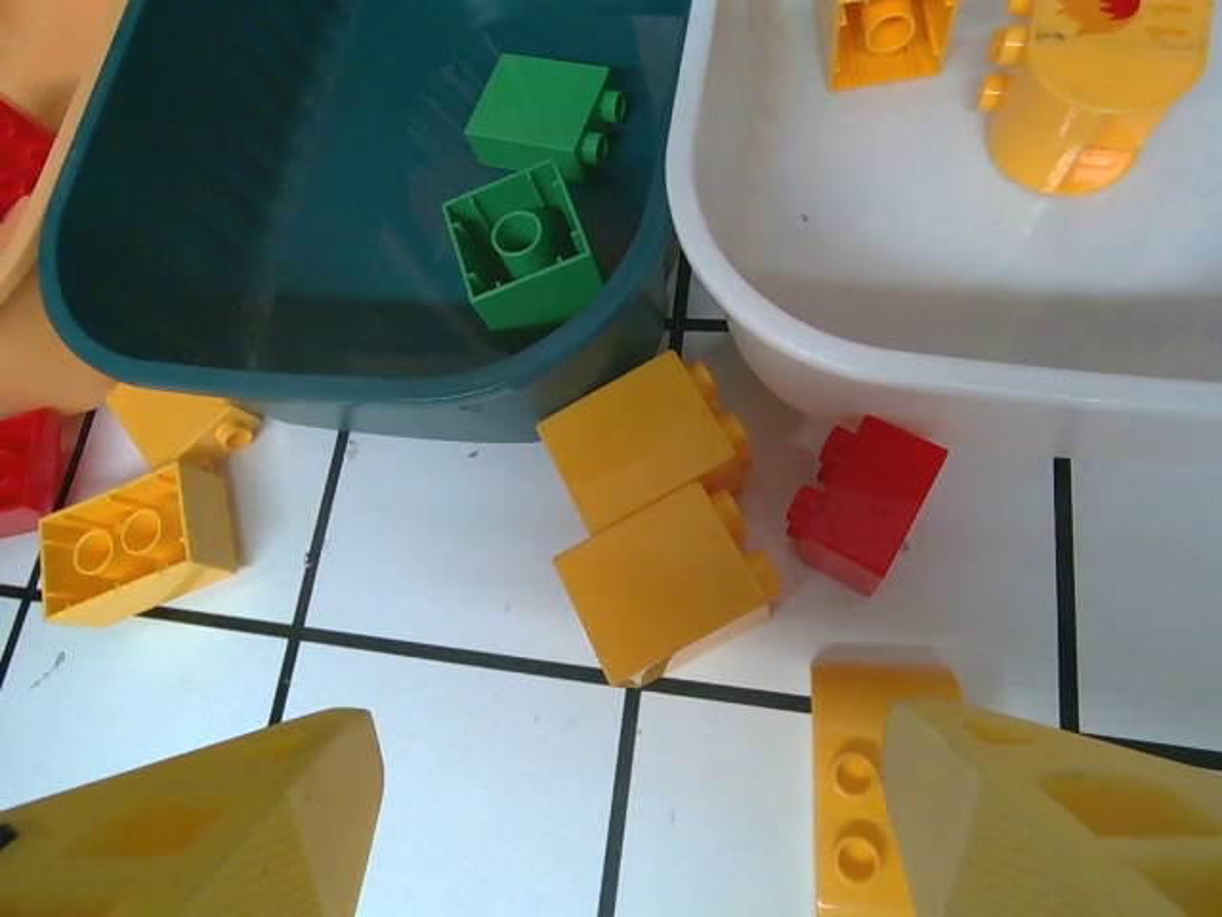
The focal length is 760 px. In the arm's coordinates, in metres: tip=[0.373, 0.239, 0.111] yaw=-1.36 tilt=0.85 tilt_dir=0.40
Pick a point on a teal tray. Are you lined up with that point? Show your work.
Teal tray: pixel (285, 230)
Going straight down, the gripper lands at: (713, 749)
Gap right in the image ≈ -0.133 m
Gap up in the image ≈ 0.168 m
Image right, in the arm's axes = (cos(yaw), sin(yaw)) = (cos(-1.36), sin(-1.36)) = (0.209, -0.978)
Image up, in the arm's axes = (-sin(yaw), cos(yaw)) = (0.978, 0.209)
Move = gap right × image right + gap up × image up = -0.133 × (0.209, -0.978) + 0.168 × (0.978, 0.209) = (0.137, 0.165) m
Target = tip + move = (0.373, 0.239) + (0.137, 0.165) = (0.510, 0.404) m
Distance to move = √(0.137² + 0.165²) = 0.214 m
Lined up (within 0.02 m)? 0.214 ≥ 0.02, so no
